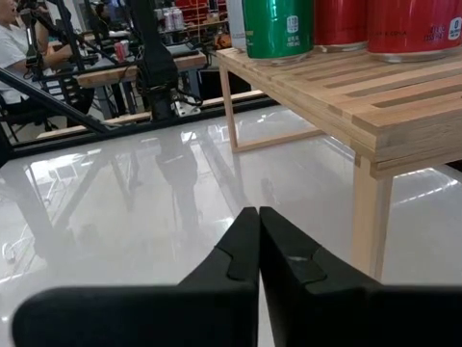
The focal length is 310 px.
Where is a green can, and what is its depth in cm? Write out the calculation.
Pixel: (278, 18)
Opposite edges: (245, 32), (312, 32)
Apparent size = 312 - 245 = 67 px
Real size ≈ 6.2 cm
Depth = focal length · real size / apparent size = 310 · 6.2 / 67 = 28.7 cm
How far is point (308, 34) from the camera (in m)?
0.290
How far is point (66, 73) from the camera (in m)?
2.054
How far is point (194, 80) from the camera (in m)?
2.359
